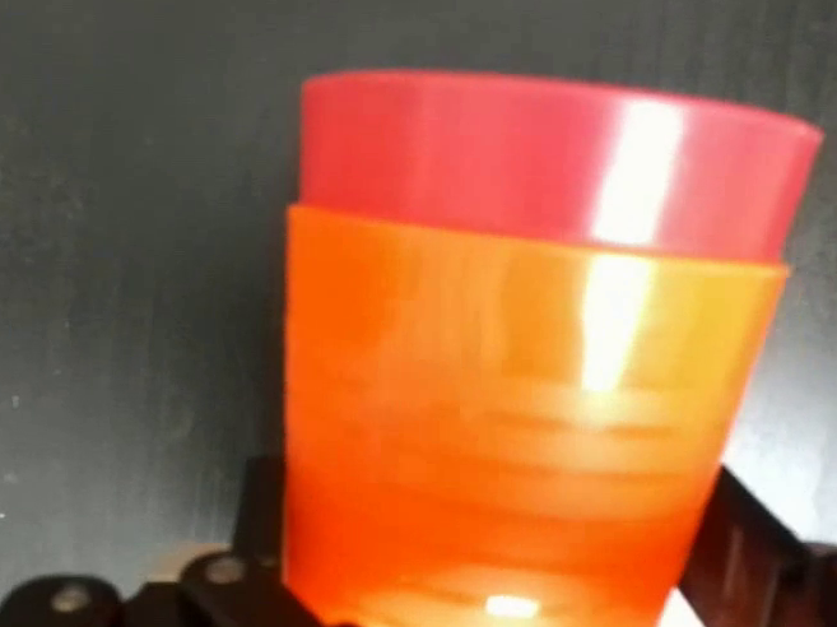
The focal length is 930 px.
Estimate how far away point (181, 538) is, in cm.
19.2
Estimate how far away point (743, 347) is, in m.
0.125
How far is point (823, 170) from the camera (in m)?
0.183
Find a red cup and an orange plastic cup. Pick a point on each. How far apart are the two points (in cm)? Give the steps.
Red cup: pixel (571, 163), depth ≈ 10.9 cm
Orange plastic cup: pixel (520, 370), depth ≈ 11.7 cm
Gap across the image ≈ 2.4 cm
Depth gap = 11.7 - 10.9 = 0.8 cm
Straight-line distance = sqrt(gap across the image^2 + depth gap^2) = sqrt(2.4^2 + 0.8^2) = 2.5 cm
